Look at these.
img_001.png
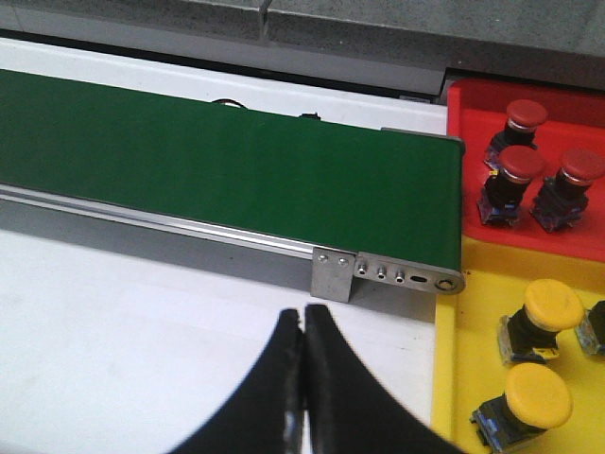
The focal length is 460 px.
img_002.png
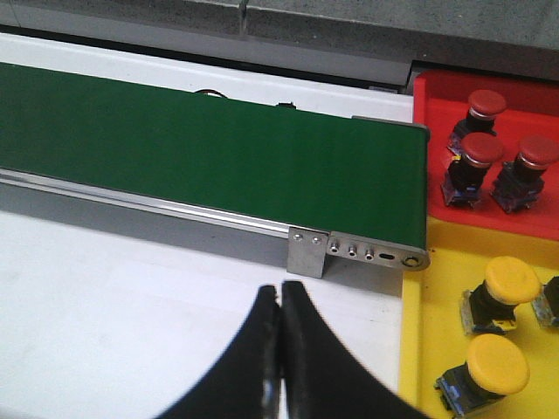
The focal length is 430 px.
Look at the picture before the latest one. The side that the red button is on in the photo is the right.
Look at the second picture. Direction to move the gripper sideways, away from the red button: left.
